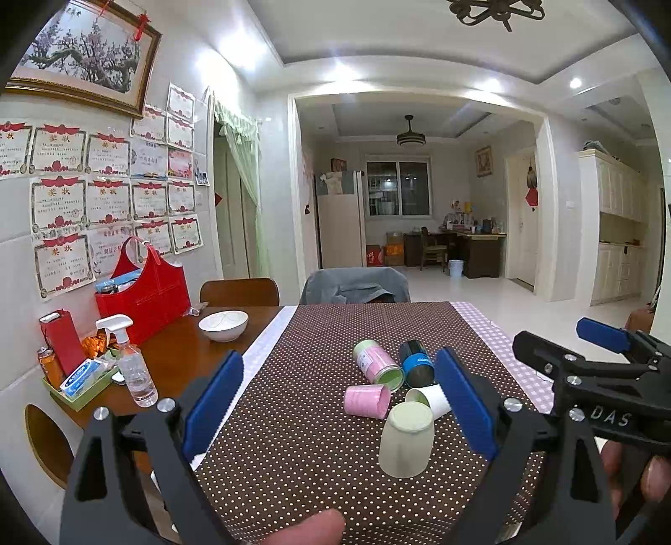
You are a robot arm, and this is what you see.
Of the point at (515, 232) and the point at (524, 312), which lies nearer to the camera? point at (524, 312)
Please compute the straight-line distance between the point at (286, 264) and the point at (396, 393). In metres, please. 2.33
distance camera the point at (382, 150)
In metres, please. 4.80
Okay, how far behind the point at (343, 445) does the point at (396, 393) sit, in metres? 0.13
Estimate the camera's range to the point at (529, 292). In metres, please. 2.93
